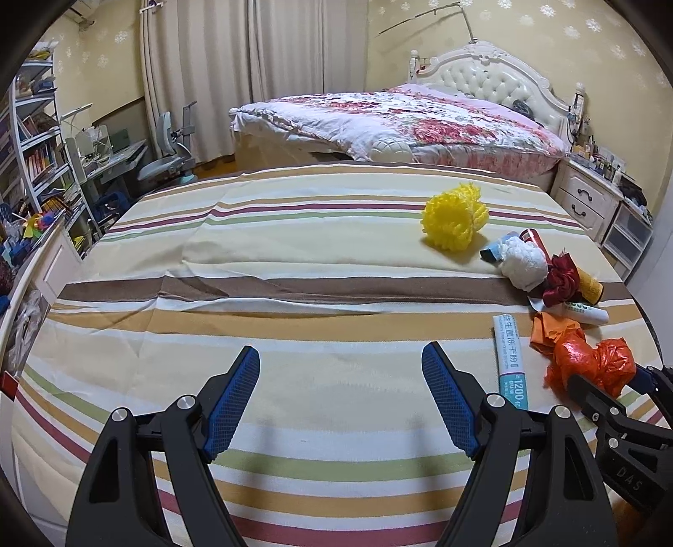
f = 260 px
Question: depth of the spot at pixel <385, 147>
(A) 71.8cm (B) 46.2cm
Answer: (B)

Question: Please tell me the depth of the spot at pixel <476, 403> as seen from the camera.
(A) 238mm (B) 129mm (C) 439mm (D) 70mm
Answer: (D)

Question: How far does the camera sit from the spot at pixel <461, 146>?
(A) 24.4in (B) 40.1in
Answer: (A)

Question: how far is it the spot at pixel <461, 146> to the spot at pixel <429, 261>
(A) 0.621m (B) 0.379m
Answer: (A)

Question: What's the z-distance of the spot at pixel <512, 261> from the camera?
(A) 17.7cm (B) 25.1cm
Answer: (A)

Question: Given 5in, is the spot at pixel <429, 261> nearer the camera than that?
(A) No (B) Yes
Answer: (A)

